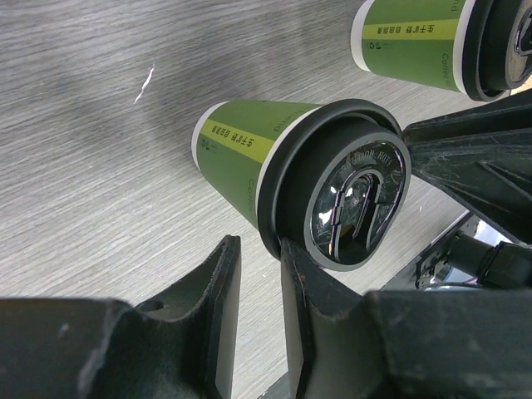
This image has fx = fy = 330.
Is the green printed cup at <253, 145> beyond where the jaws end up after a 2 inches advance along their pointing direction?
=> No.
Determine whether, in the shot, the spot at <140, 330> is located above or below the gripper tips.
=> Below.
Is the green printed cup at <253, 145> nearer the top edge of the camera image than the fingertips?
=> Yes.
